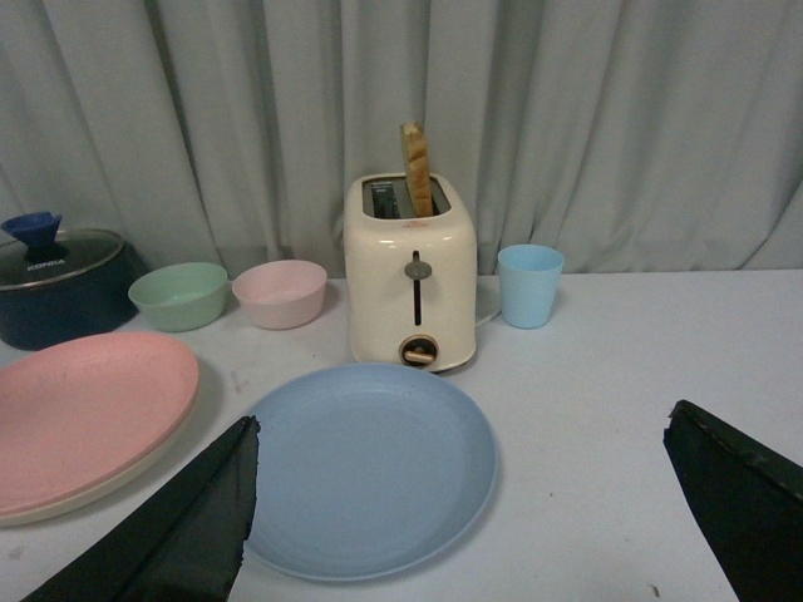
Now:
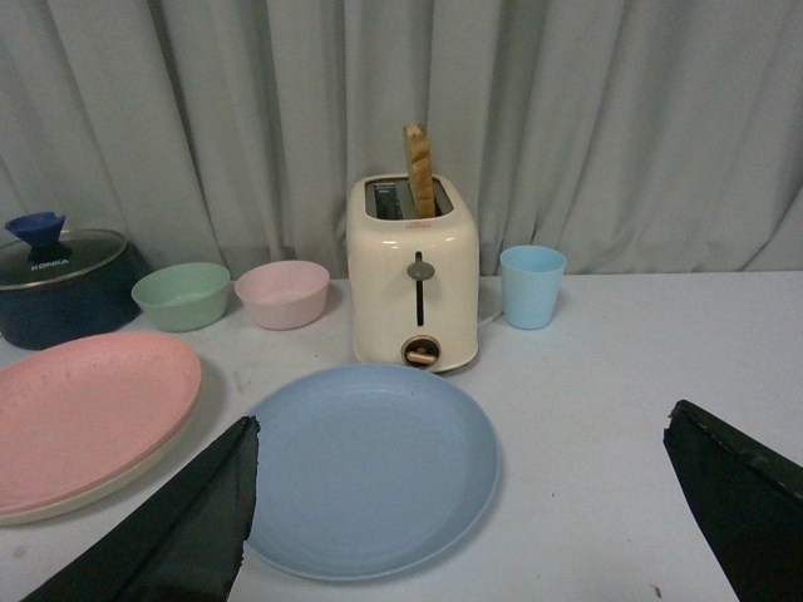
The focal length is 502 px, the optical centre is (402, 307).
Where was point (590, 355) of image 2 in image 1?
[588, 354]
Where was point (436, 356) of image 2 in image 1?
[433, 356]
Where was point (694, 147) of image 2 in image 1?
[692, 146]
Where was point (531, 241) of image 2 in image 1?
[529, 240]
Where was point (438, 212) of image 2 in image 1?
[436, 211]
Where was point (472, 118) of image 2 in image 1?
[469, 117]
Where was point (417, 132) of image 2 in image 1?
[414, 131]
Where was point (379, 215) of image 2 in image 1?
[376, 214]
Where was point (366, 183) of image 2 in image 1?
[364, 183]
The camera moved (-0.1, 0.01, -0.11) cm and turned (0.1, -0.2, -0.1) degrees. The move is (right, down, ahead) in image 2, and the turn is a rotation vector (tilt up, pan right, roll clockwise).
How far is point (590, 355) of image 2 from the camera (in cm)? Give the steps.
Match in image 1: (588, 354)
Lens distortion: small
With the camera's turn undone = (588, 354) rotated by (-0.1, 0.2, 0.1) degrees = (590, 355)
Parallax in x = 590 - 590 = 0 px, too small to triangulate
Estimated depth ≈ 55.9 cm
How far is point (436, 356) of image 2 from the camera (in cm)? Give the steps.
Match in image 1: (433, 356)
Lens distortion: small
With the camera's turn undone = (433, 356) rotated by (-0.1, 0.2, 0.1) degrees = (435, 357)
Parallax in x = 435 - 436 = -1 px, too small to triangulate
Estimated depth ≈ 49.8 cm
